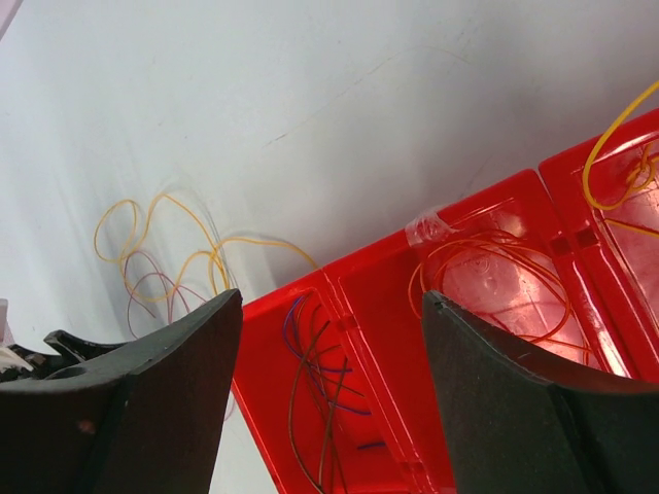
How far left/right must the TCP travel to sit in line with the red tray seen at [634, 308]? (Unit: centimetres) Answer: right by 11.8 cm
